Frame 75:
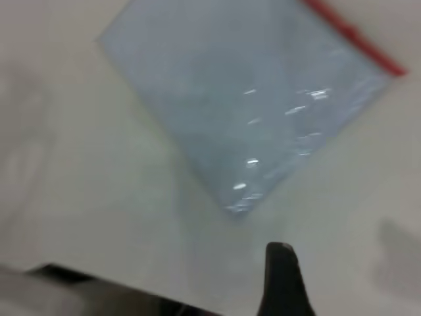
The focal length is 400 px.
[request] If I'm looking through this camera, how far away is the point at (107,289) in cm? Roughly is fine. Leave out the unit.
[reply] 51
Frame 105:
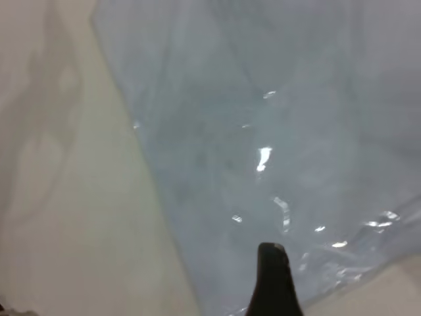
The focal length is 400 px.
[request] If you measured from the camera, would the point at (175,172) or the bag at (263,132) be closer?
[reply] bag at (263,132)
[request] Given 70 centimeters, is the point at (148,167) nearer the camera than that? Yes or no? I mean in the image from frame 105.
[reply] yes
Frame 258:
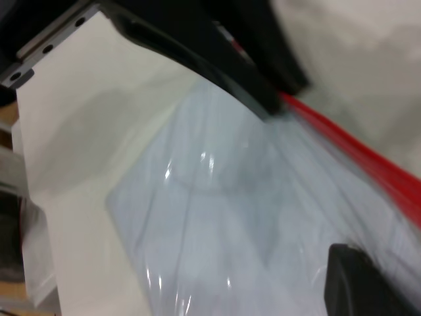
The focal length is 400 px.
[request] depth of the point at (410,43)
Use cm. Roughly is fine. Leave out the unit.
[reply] 24
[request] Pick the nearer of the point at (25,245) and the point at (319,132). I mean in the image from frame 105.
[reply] point at (319,132)
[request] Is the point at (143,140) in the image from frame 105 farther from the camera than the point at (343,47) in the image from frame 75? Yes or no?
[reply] no
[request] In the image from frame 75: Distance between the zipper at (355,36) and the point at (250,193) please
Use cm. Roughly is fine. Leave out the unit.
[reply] 19
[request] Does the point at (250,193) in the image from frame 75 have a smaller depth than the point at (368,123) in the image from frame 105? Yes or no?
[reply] no
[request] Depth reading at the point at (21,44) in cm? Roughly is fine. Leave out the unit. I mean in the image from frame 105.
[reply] 47
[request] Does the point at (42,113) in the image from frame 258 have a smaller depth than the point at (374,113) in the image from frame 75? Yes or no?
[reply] no
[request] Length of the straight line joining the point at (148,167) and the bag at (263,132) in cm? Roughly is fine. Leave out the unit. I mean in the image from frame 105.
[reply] 11
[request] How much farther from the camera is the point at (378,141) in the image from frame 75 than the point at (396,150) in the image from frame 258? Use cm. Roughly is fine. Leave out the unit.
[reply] 16
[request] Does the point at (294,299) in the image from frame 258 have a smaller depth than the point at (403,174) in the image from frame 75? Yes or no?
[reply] yes
